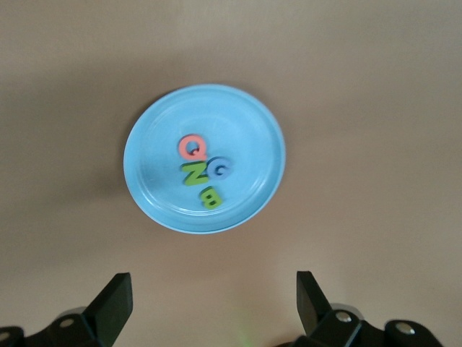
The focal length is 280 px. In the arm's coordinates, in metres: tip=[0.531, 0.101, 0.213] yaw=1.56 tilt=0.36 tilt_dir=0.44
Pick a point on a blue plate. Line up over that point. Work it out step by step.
Blue plate: pixel (229, 155)
Going straight down, the gripper lands at: (194, 153)
Error right in the image ≈ 0.046 m
Error up in the image ≈ -0.009 m
Image right, in the arm's axes = (cos(yaw), sin(yaw)) = (cos(1.56), sin(1.56)) = (0.011, 1.000)
Image up, in the arm's axes = (-sin(yaw), cos(yaw)) = (-1.000, 0.011)
Move = error right × image right + error up × image up = 0.046 × (0.011, 1.000) + (-0.009) × (-1.000, 0.011) = (0.010, 0.046) m
Goal = tip + move = (0.531, 0.101) + (0.010, 0.046) = (0.541, 0.147) m
Length of the move = √(0.010² + 0.046²) = 0.047 m
Lined up before the move (within 0.02 m)? 0.047 ≥ 0.02, so no
